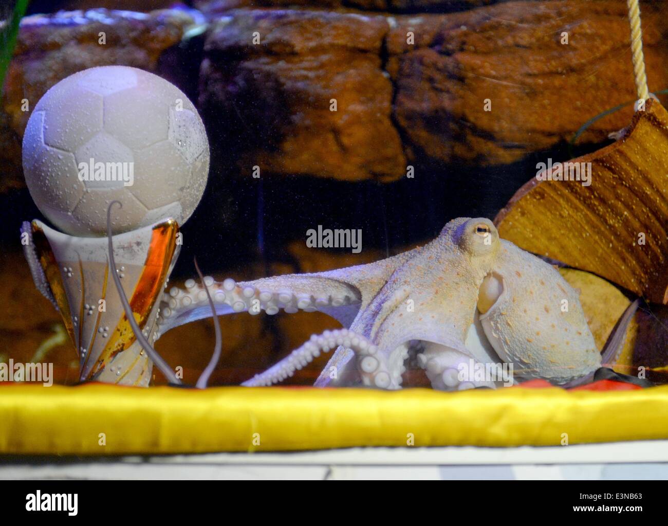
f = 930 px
| width of the white soccer ball in scene | 5.8 inches |
| the trophy longest visible dimension | 10.0 inches |
| estimated width of the trophy | 5.1 inches |
| the octopus observed depth | 30.5 inches |
